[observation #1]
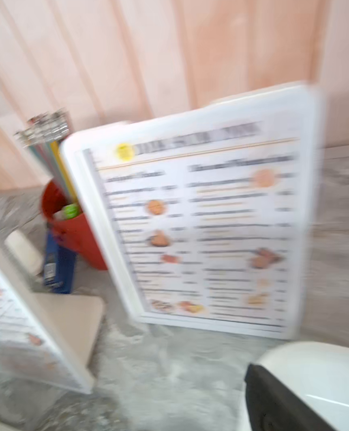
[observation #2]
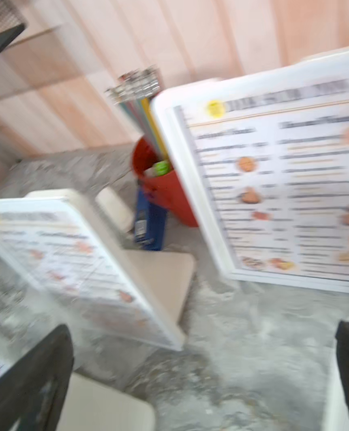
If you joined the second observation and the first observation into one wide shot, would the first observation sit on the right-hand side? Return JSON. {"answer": "yes"}
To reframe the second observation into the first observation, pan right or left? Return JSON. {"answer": "right"}
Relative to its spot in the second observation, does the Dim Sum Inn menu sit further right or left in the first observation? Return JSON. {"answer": "left"}
